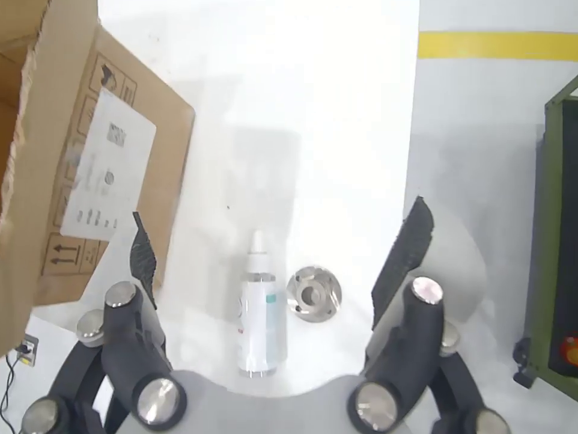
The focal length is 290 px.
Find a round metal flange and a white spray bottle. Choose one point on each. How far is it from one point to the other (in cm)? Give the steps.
Round metal flange: pixel (315, 295), depth ≈ 28.0 cm
White spray bottle: pixel (261, 314), depth ≈ 27.5 cm
Offset across the image ≈ 5.5 cm
Depth offset = 28.0 - 27.5 = 0.5 cm
Distance = sqrt(offset across the image^2 + depth offset^2) = sqrt(5.5^2 + 0.5^2) = 5.5 cm
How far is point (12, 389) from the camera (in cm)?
115.6
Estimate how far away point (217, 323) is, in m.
0.324
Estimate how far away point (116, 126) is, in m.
0.254
